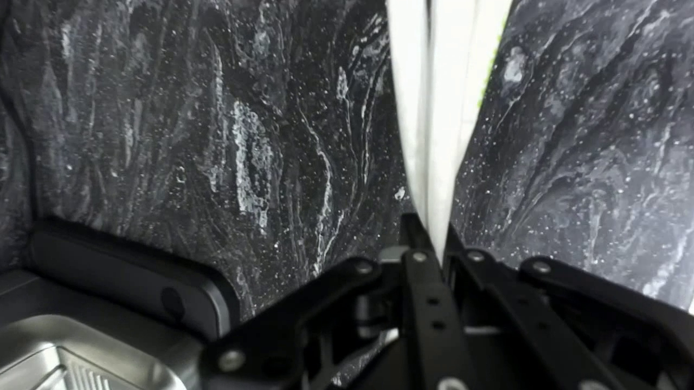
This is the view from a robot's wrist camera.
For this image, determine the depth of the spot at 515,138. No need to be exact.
21 centimetres.

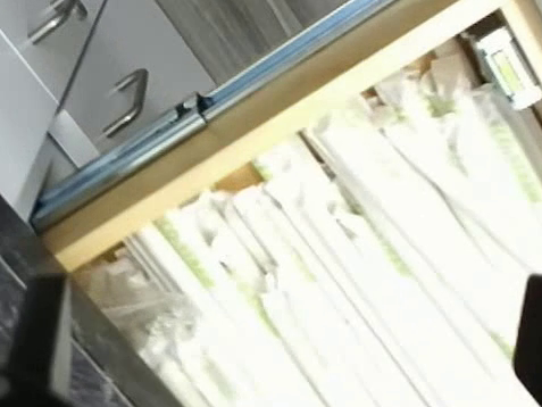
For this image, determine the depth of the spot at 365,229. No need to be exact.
48 centimetres.

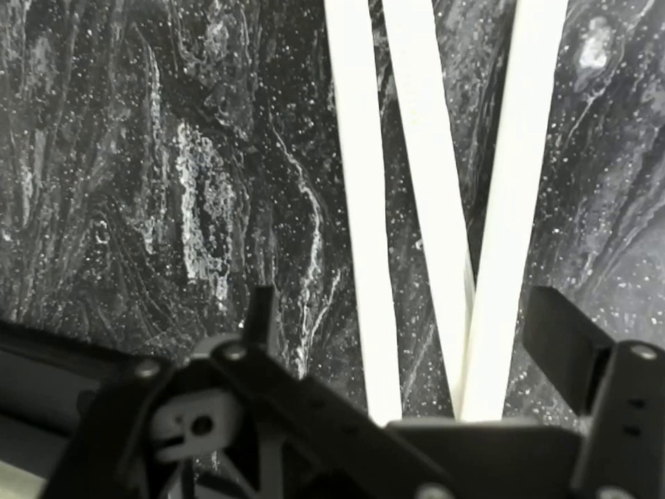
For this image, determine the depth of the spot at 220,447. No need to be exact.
12 centimetres.

